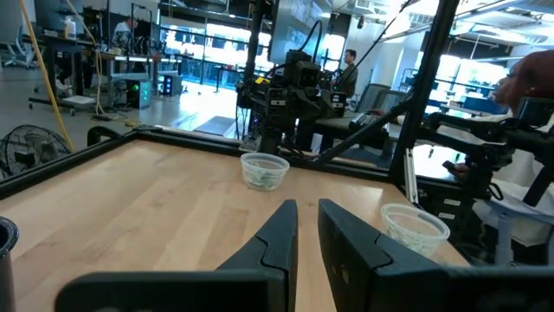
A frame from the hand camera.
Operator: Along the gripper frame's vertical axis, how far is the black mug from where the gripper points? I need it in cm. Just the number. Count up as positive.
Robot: -7.4
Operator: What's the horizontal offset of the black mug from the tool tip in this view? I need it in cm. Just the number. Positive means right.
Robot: -22.7
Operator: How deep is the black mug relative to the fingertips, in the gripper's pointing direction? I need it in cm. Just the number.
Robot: 9.3
